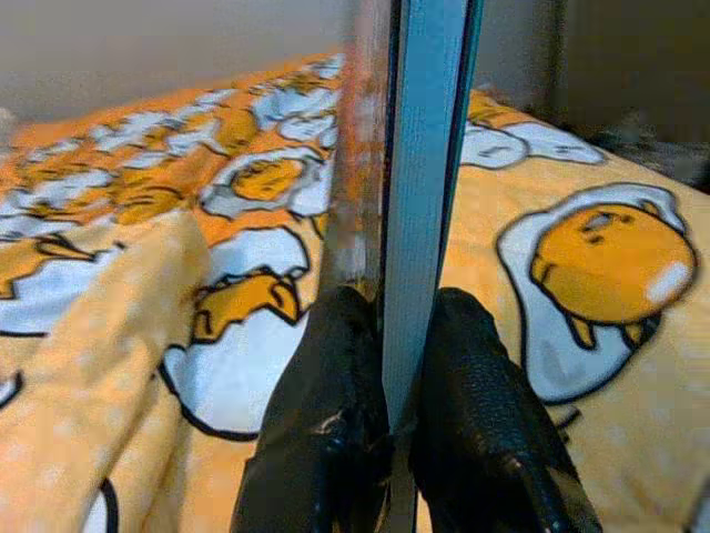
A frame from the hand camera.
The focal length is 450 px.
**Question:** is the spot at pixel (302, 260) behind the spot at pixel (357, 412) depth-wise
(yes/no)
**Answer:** yes

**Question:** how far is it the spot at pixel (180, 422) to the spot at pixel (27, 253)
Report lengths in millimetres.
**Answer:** approx 240 millimeters

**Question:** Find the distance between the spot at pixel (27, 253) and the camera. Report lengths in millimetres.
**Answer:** It's about 413 millimeters away.

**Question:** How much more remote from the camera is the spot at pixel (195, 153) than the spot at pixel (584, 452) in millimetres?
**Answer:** Around 506 millimeters, I think.

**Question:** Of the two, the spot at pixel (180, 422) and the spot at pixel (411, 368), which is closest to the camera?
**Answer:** Looks like the spot at pixel (411, 368).

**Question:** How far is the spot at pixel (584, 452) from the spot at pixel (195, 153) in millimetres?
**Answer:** About 717 millimeters apart.

